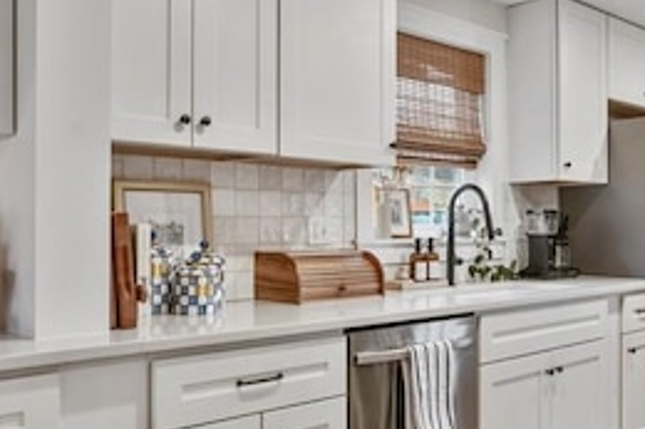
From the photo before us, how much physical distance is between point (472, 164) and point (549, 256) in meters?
0.67

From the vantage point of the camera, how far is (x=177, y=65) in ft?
8.14

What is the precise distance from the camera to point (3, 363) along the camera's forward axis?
175cm

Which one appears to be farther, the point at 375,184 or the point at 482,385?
the point at 375,184

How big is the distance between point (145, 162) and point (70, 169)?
696 millimetres

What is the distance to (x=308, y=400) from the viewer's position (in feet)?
7.44

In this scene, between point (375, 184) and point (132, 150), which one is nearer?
point (132, 150)

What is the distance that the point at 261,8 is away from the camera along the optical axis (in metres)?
2.68

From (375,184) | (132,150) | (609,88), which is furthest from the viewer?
(609,88)

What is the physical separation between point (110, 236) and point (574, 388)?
2.08m

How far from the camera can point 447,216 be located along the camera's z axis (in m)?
3.77

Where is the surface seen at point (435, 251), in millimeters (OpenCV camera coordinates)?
(559, 182, 3659)

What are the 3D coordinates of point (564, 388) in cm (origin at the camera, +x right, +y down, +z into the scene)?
(105, 75, 316)

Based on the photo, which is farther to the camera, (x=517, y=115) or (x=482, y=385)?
(x=517, y=115)

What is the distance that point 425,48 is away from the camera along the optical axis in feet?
12.0

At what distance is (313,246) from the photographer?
3215 mm

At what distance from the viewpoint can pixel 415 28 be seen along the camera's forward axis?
360 centimetres

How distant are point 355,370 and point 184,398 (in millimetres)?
572

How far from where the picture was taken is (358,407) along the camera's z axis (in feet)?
7.82

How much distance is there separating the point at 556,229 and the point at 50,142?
2.92 meters

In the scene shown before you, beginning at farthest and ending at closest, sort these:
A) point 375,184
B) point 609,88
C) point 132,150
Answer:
point 609,88 > point 375,184 > point 132,150

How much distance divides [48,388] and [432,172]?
2341mm

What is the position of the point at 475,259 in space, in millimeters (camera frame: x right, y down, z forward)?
(801, 232, 3884)
